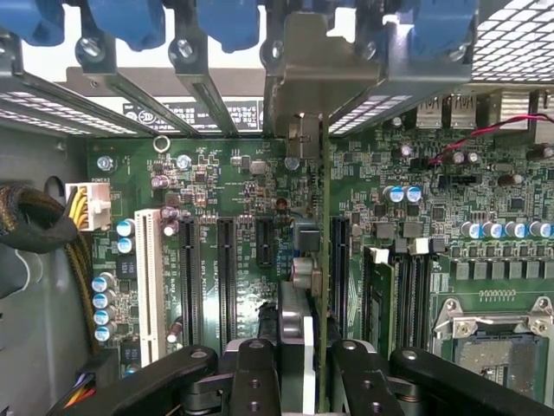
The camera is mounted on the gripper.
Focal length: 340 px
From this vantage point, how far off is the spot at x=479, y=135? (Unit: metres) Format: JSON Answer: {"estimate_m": 0.186}
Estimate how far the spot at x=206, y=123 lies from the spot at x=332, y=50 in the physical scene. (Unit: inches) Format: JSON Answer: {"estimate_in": 4.7}
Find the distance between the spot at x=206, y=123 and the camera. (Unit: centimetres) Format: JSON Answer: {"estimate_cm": 18.4}
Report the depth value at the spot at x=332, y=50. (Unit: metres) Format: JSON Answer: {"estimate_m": 0.077}
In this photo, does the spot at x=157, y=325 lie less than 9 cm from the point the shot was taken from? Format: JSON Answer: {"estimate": false}
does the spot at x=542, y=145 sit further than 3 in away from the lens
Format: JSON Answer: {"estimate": true}
